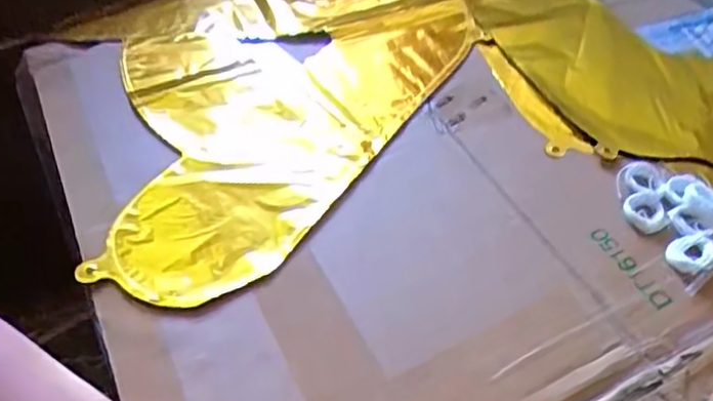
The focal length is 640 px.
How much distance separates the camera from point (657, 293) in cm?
36.1

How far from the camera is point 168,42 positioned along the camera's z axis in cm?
56.3

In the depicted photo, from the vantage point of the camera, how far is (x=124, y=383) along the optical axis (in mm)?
335

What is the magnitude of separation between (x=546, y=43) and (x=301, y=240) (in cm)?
31.5

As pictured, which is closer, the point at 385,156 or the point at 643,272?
the point at 643,272

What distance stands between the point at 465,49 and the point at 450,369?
1.010ft

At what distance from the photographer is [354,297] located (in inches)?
14.43

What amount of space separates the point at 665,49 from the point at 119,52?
47.1cm

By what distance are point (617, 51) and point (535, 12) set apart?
0.095m

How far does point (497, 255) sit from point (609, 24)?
0.319m

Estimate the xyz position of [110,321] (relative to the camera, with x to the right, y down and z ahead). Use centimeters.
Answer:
(-13.2, 6.5, 35.9)

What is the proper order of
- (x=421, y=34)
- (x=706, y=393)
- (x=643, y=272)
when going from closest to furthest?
1. (x=706, y=393)
2. (x=643, y=272)
3. (x=421, y=34)

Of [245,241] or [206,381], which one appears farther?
[245,241]

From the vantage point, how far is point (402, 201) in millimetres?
409

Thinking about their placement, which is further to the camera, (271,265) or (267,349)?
(271,265)

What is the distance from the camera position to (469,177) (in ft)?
1.400

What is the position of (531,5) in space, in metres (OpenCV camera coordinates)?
(0.171, -0.190, 0.610)

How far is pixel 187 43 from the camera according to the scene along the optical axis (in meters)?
0.551

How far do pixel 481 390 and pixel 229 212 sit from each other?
0.622 ft

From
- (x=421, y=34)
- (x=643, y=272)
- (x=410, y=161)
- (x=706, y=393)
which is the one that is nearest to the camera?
(x=706, y=393)

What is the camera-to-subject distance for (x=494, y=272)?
1.219ft

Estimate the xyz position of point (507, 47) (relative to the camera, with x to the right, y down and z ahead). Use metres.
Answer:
(0.134, -0.135, 0.554)

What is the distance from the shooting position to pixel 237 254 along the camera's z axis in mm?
392
